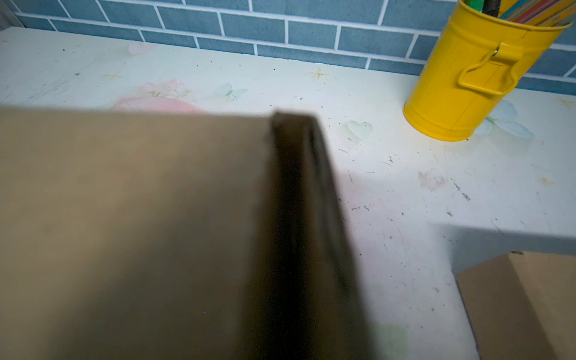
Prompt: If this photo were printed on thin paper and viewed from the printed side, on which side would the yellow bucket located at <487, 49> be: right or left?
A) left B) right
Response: B

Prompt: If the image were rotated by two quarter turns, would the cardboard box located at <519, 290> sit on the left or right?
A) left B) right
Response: A

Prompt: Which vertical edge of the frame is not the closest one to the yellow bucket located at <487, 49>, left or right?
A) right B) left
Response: B

